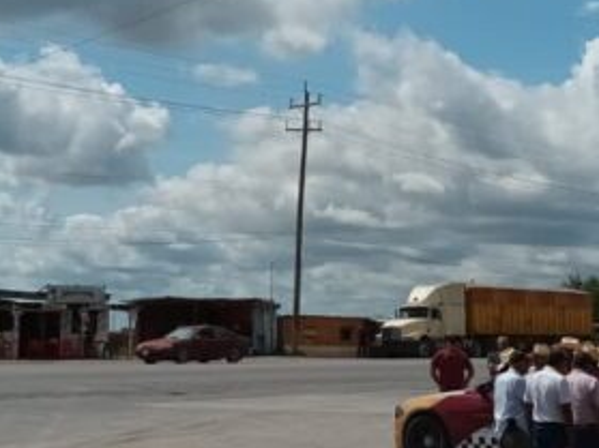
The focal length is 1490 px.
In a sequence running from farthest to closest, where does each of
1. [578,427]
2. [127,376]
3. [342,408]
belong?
[127,376]
[342,408]
[578,427]

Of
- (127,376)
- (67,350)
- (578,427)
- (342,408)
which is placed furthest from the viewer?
(67,350)

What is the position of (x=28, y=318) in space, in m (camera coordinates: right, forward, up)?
(-10.34, 57.08, -3.61)

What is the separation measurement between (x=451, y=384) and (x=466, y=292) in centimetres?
4314

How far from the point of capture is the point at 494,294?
206 feet

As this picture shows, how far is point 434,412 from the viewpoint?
16185 millimetres

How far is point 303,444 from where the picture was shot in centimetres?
1898

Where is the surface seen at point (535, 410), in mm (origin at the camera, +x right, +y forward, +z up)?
(2025, 12776, -1600)

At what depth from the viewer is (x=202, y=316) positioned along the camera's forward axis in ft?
210

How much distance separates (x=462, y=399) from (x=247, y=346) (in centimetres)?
4184

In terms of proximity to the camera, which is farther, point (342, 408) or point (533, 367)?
point (342, 408)

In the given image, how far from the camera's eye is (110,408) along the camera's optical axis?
2594 cm

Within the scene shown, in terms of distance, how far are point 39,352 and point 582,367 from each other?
151 ft

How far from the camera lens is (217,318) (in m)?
64.0

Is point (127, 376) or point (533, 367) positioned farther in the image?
point (127, 376)

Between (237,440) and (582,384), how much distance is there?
24.8ft

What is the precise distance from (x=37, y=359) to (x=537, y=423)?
4545 centimetres

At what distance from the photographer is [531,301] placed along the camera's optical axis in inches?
2540

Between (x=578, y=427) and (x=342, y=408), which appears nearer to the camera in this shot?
(x=578, y=427)

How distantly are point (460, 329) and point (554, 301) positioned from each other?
20.3 feet

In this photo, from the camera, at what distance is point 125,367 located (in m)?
45.8

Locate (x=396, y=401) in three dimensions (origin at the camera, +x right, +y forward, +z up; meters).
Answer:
(1.84, 28.43, -3.39)

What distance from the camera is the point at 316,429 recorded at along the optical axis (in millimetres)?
21220
